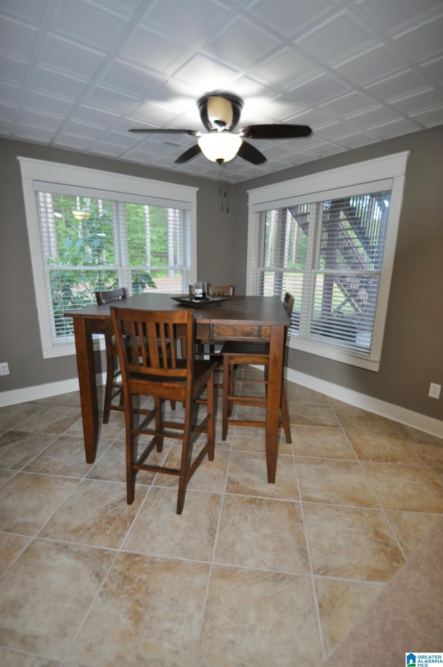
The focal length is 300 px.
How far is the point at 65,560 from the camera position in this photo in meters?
1.38

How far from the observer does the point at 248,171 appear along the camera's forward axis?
11.3 feet

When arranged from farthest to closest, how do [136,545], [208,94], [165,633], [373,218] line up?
[373,218]
[208,94]
[136,545]
[165,633]

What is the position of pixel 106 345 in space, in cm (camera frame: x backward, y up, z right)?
(-235, -9, -89)

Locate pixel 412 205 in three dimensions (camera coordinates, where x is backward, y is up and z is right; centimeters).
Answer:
(-243, 103, 153)

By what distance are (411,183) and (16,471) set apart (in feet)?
11.7

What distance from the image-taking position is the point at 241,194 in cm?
395

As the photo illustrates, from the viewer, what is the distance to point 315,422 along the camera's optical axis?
263 centimetres

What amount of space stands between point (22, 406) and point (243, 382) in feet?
7.23

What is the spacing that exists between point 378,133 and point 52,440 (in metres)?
3.50

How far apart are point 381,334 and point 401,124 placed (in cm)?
163

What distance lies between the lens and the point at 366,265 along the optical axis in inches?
111

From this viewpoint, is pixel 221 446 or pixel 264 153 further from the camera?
pixel 264 153

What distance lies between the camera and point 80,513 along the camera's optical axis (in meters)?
1.64

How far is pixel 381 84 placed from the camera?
1741 millimetres

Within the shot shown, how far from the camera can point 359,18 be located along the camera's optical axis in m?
1.30

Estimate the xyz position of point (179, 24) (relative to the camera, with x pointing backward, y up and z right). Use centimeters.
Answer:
(-134, 137, -19)

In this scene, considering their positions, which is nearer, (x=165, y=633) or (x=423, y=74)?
(x=165, y=633)

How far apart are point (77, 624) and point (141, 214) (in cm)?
338

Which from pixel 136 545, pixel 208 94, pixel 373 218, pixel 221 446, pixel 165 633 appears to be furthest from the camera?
pixel 373 218

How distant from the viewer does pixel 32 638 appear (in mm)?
1090

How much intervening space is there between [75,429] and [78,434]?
0.09 meters
